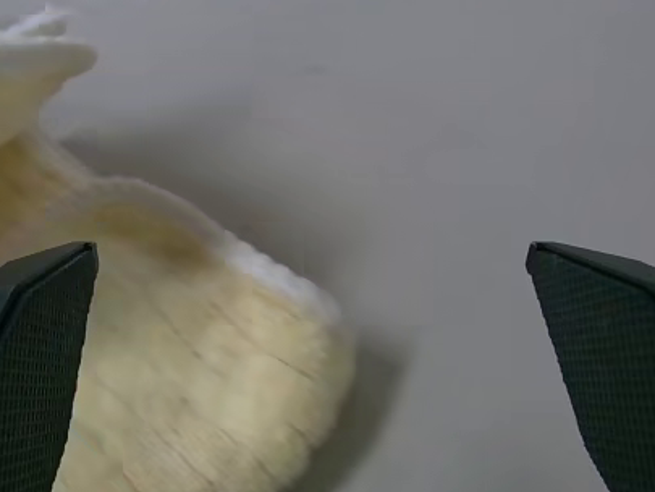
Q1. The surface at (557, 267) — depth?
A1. 101 mm.

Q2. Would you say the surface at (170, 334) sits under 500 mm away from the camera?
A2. Yes.

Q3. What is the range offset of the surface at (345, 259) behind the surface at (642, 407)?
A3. 135 mm.

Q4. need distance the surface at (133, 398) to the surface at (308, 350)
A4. 51 mm.

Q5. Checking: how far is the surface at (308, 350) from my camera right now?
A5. 187 mm.

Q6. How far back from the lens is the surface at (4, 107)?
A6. 190 mm.

